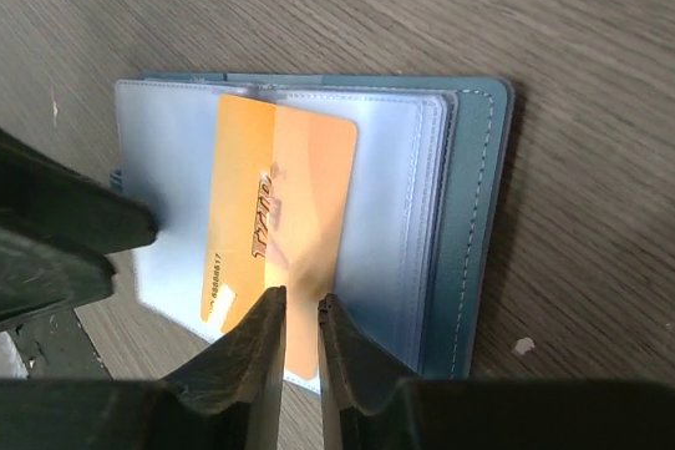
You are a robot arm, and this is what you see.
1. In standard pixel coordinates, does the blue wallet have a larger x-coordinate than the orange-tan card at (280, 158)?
yes
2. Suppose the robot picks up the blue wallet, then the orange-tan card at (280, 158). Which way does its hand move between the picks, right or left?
left
